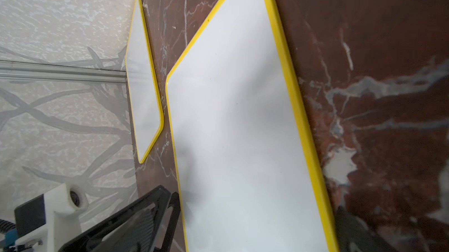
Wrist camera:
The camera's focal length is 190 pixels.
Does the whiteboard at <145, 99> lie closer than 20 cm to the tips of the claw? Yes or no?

No.

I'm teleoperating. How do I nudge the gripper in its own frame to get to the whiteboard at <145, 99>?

20.0 cm left / 6.2 cm down / 28.8 cm forward.

